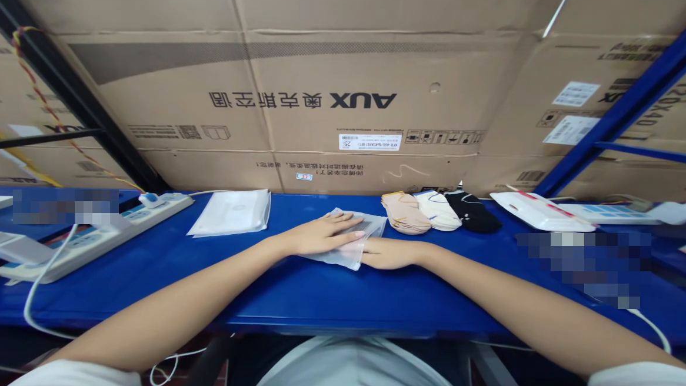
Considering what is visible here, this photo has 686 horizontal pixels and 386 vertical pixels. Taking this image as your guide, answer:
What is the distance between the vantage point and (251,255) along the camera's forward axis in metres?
0.273

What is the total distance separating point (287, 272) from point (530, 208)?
1.906 feet

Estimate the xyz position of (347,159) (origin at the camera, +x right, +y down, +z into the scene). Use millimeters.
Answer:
(10, -115, 487)

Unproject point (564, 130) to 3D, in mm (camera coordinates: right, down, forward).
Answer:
(513, -190, 437)

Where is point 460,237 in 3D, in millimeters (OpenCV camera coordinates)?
(270, 136, 432)

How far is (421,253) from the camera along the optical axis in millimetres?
278

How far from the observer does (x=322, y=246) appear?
30.7 centimetres

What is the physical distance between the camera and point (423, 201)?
51.2 centimetres

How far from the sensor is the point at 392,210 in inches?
17.93

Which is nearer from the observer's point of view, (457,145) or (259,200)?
(457,145)

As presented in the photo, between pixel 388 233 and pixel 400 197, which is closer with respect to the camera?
pixel 388 233

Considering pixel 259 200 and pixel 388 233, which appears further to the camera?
pixel 259 200

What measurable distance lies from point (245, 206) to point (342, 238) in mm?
308

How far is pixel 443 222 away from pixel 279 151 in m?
0.453

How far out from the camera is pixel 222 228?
0.419 meters

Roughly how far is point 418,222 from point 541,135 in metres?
0.404

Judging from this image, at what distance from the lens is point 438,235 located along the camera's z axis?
435mm

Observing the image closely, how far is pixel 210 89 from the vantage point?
0.389 meters

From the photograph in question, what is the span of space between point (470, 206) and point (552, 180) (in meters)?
0.266

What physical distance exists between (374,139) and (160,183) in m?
0.665

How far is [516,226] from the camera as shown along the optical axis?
424 mm
